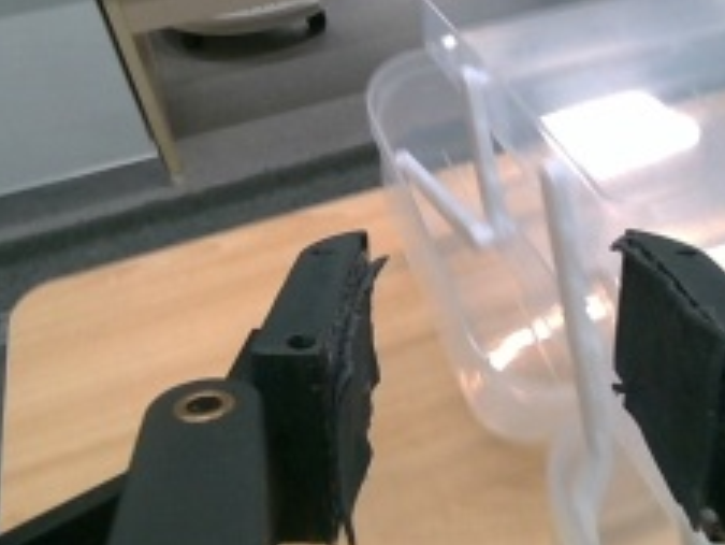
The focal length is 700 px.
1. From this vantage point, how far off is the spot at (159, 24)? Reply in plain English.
The spot at (159, 24) has a depth from the camera of 131.8cm.
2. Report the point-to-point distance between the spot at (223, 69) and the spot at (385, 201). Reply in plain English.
The distance from the spot at (223, 69) to the spot at (385, 201) is 146.3cm.
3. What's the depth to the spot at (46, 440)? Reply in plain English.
The depth of the spot at (46, 440) is 38.3cm.
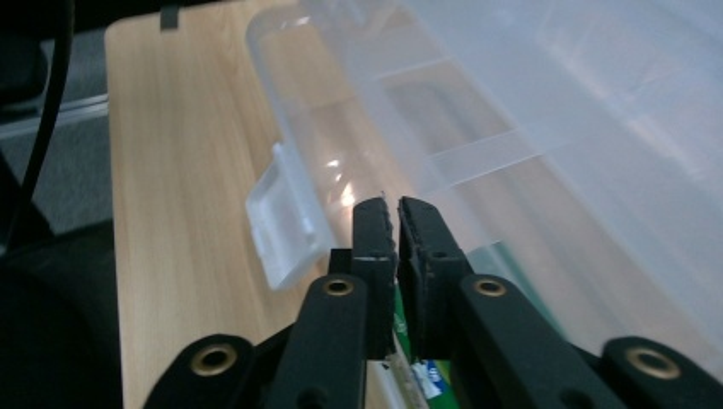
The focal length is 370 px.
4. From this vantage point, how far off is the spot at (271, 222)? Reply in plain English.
The spot at (271, 222) has a depth from the camera of 22.4cm.
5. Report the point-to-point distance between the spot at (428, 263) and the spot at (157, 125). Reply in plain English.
The distance from the spot at (428, 263) to the spot at (157, 125) is 34.8cm.
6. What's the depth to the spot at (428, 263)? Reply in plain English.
The depth of the spot at (428, 263) is 7.7cm.
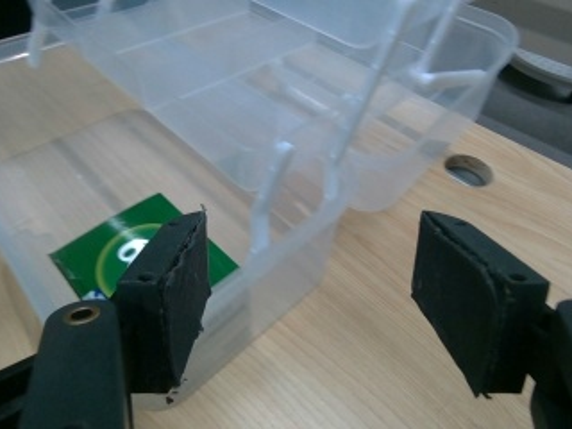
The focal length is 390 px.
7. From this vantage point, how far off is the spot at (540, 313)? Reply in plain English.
The spot at (540, 313) has a depth from the camera of 6.9cm.
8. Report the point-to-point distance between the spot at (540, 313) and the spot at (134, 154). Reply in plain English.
The distance from the spot at (540, 313) to the spot at (134, 154) is 39.0cm.
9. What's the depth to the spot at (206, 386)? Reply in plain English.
The depth of the spot at (206, 386) is 25.0cm.
